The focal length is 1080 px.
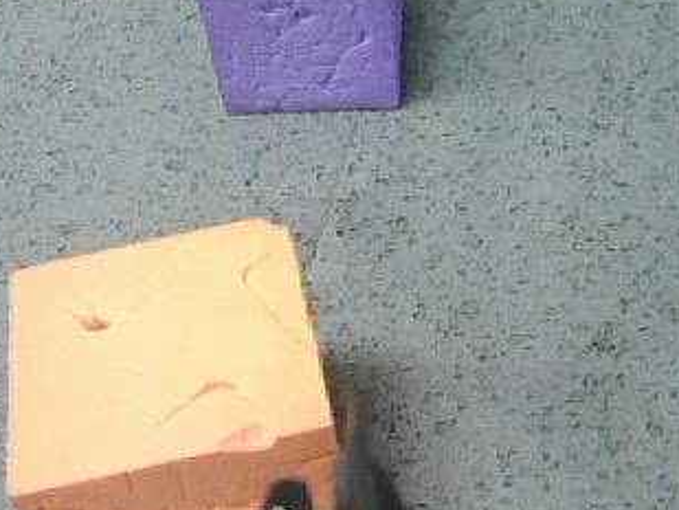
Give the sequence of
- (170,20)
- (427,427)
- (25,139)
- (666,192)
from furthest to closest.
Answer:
(170,20) > (25,139) > (666,192) > (427,427)

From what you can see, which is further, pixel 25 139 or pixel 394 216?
pixel 25 139

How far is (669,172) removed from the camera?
32.4 cm

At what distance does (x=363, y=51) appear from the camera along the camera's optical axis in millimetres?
338

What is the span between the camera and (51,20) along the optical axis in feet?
1.34

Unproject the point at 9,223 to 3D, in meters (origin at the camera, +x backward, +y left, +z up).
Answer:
(-0.338, 0.103, 0.010)

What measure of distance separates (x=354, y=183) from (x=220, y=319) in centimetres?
11.8

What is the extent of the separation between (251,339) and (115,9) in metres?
0.23

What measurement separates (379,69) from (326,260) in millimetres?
69

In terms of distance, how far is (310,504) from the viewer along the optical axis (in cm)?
10.4

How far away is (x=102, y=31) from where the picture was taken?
402 mm

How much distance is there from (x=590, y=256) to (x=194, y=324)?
0.13 metres

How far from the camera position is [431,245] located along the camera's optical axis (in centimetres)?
31.4

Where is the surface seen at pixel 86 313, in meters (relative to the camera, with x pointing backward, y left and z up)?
(-0.230, 0.054, -0.012)

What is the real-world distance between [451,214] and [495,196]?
0.048 feet

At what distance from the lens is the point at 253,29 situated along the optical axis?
0.34 m

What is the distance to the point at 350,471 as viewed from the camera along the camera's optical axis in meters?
0.12

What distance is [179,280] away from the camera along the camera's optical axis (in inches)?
9.20

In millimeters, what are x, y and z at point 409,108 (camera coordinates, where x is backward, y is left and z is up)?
(-356, -23, 48)

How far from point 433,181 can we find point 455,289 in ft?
0.14

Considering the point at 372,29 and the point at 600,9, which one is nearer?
the point at 372,29

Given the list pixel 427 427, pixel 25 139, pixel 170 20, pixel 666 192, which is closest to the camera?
pixel 427 427

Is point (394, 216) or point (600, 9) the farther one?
point (600, 9)
